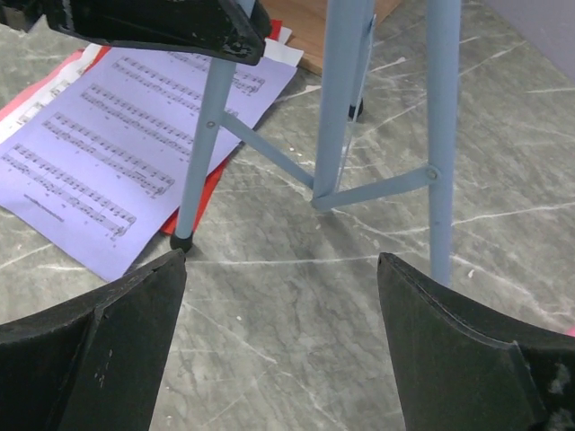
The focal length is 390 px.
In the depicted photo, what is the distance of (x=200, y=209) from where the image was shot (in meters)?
0.371

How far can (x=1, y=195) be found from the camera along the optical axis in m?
0.376

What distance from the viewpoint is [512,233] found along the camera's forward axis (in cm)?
35.4

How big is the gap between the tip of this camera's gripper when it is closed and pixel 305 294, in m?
0.187

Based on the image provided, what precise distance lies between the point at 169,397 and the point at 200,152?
0.184 m

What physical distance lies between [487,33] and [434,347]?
0.533 metres

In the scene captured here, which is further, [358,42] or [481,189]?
[481,189]

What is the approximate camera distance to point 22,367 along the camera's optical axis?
0.062 metres

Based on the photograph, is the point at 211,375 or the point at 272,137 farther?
the point at 272,137

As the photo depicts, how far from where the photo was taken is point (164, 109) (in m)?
0.429

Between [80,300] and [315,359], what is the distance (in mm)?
238

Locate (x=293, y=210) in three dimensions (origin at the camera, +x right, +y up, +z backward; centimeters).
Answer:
(0.6, 0.5, -37.0)

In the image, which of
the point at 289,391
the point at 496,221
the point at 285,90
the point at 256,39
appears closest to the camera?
the point at 256,39

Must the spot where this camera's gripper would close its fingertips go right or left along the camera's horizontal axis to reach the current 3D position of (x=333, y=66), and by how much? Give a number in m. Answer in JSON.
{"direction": "right", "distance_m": 0.026}

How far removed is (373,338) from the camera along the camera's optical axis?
1.020ft

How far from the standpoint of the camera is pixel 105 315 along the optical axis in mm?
88

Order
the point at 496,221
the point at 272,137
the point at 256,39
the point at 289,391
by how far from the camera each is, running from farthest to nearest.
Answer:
the point at 272,137 > the point at 496,221 > the point at 289,391 > the point at 256,39

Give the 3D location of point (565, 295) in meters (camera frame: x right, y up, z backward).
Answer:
(0.237, -0.068, -0.325)

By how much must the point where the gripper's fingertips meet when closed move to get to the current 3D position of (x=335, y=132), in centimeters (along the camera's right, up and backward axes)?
(3.1, 6.6, -7.7)

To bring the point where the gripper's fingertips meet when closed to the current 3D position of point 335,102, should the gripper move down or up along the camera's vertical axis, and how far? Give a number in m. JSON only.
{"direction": "up", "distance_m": 0.078}

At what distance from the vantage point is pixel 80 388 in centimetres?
7.9

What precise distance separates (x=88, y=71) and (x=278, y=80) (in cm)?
22.2

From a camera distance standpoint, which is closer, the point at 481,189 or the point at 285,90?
the point at 481,189

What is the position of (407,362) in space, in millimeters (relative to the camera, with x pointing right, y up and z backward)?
(34, -41, -109)

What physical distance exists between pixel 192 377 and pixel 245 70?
0.328m

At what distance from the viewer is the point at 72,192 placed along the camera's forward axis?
0.373 metres

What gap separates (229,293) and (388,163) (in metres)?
0.202
